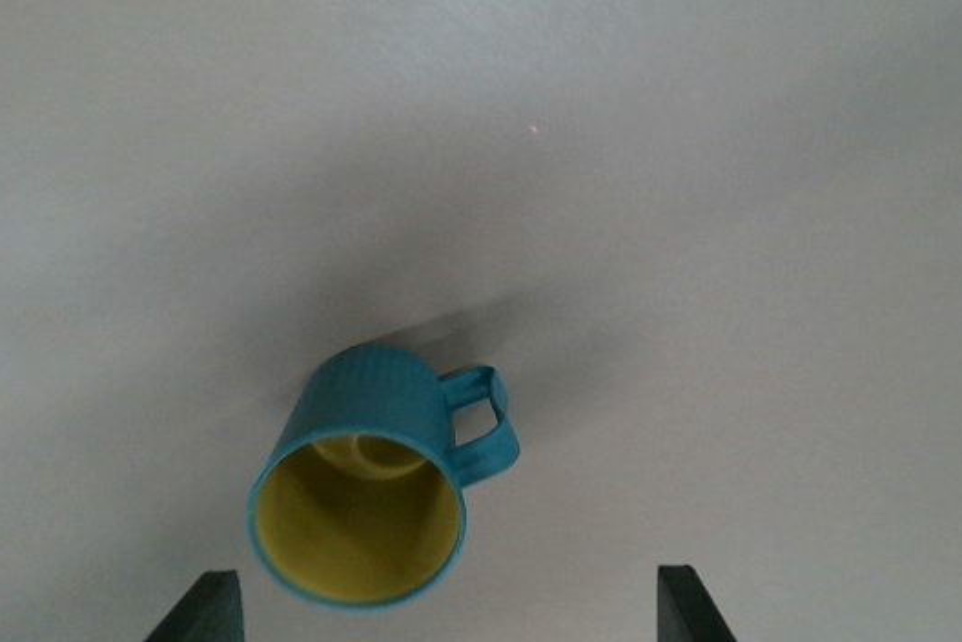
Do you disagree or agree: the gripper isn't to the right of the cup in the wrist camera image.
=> Disagree
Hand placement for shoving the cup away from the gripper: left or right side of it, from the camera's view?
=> Right
